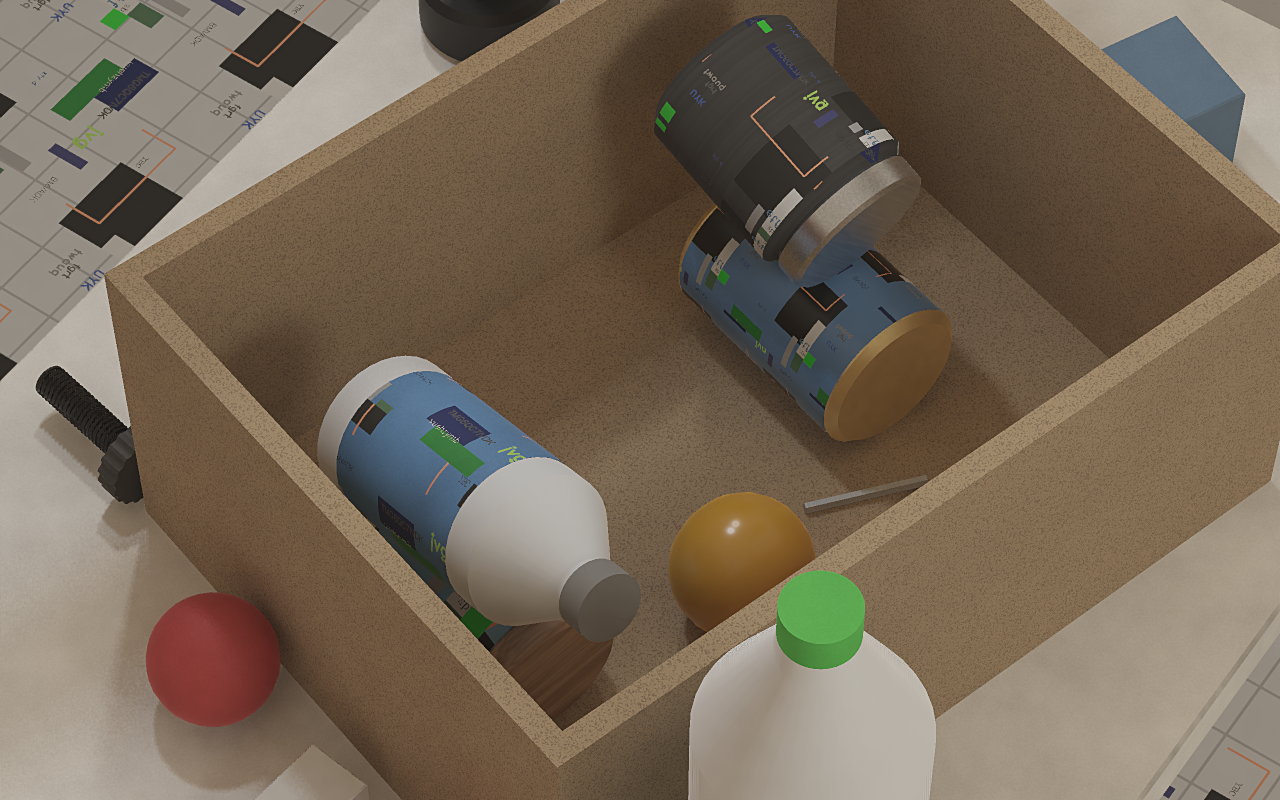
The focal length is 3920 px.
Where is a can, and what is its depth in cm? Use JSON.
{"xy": [823, 331], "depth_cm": 170.6}
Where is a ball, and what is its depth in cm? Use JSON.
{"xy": [213, 659], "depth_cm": 162.7}
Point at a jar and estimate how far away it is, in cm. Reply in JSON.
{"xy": [786, 149], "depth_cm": 165.8}
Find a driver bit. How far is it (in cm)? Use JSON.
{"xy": [865, 494], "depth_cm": 173.1}
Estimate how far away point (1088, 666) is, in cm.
168.7
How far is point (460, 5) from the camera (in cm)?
186.6
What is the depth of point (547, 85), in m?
1.70
